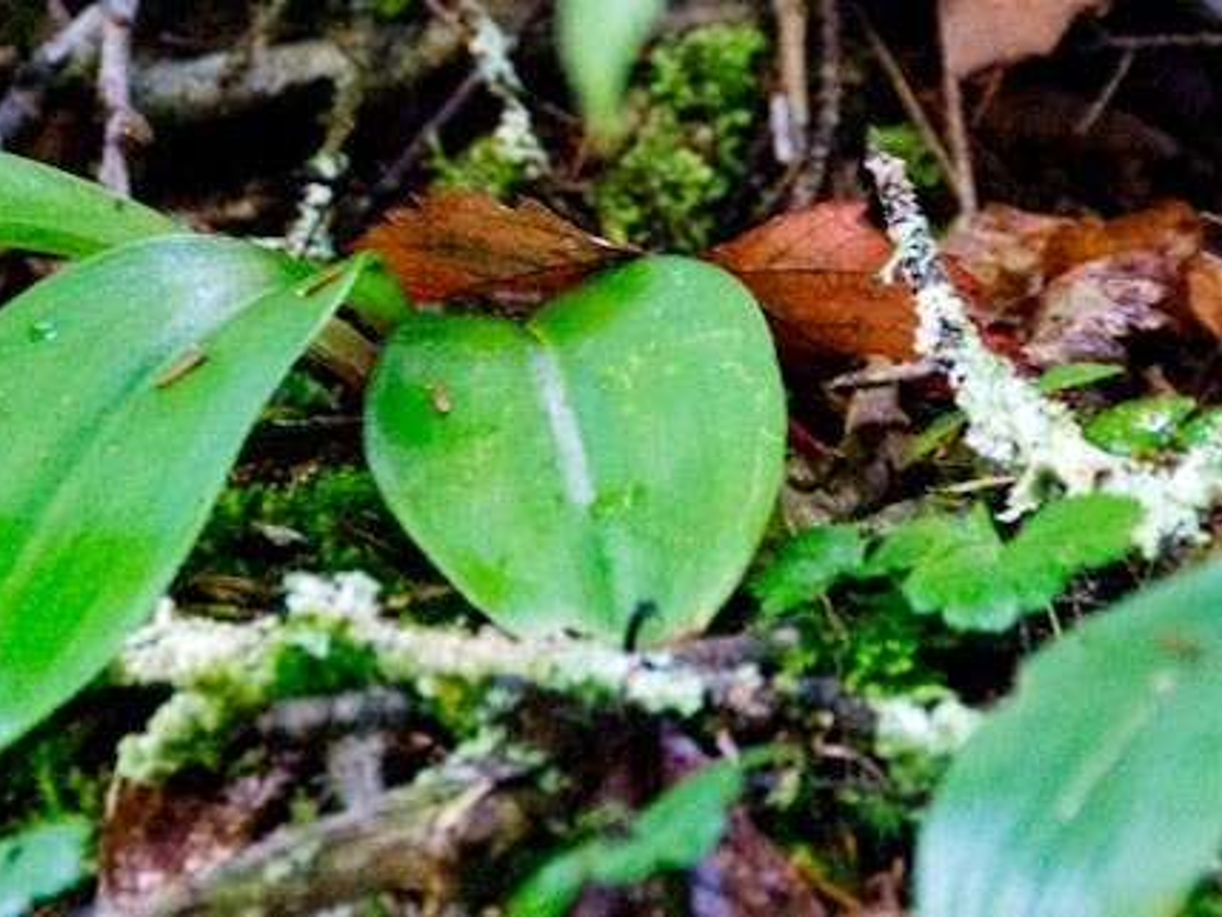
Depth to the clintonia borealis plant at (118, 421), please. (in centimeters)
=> It's roughly 43.6 cm from the lens.
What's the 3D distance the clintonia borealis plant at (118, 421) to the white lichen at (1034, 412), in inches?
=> The distance is about 6.2 in.
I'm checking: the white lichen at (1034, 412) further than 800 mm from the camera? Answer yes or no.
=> no
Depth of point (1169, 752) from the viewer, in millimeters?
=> Its depth is about 326 mm.
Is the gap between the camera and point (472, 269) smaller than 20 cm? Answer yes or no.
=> no
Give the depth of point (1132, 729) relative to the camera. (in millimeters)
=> I'd estimate 332 mm.
